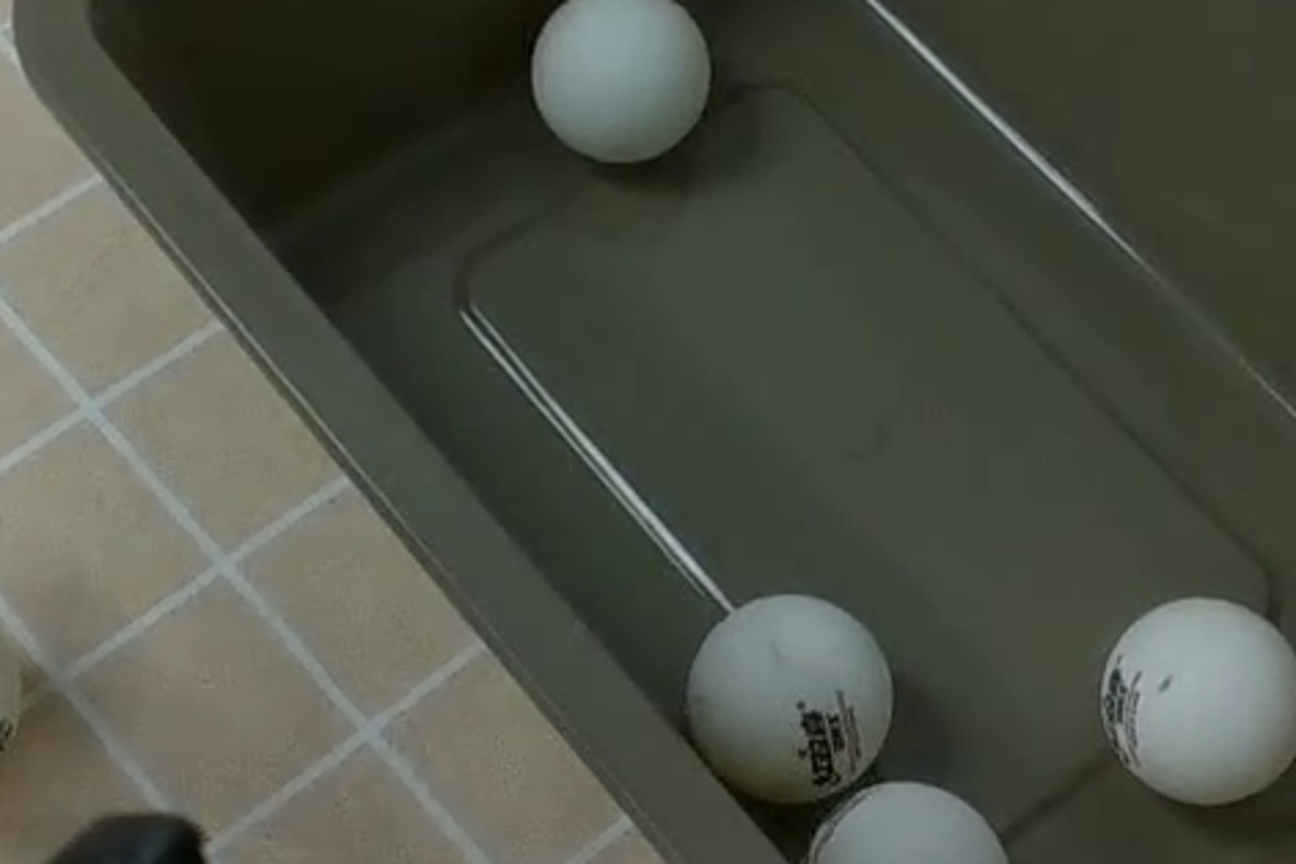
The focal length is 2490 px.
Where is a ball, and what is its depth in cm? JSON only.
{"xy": [1198, 694], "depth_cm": 47.6}
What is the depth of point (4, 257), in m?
0.55
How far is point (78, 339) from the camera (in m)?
0.54
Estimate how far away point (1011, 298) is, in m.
0.56
